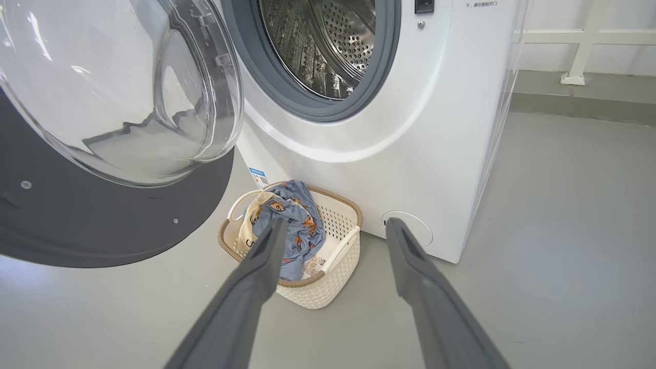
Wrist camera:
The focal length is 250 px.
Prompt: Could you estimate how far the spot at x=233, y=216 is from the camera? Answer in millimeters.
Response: Roughly 570 mm.

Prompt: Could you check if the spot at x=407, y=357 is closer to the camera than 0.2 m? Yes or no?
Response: No.

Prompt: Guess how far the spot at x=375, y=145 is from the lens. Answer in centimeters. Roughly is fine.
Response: Roughly 43 cm.

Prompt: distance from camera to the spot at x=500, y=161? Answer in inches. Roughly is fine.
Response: Roughly 29 in.

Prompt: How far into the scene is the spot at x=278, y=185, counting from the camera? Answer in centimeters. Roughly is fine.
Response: Roughly 59 cm.

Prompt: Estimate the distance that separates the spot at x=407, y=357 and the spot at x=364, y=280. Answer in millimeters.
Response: Roughly 158 mm.

